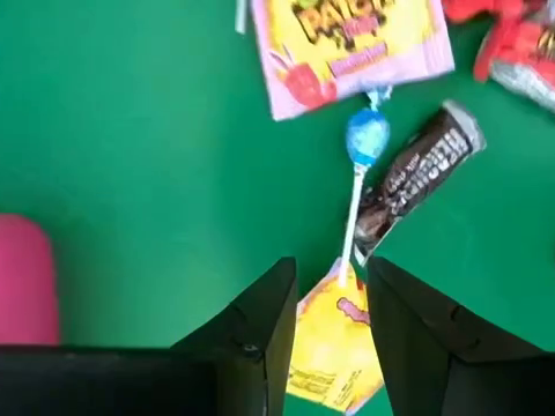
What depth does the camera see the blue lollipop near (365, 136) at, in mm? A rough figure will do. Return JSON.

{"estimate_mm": 164}

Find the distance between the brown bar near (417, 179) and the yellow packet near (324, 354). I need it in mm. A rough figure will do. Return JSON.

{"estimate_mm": 91}

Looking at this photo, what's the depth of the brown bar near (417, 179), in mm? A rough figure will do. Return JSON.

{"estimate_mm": 172}

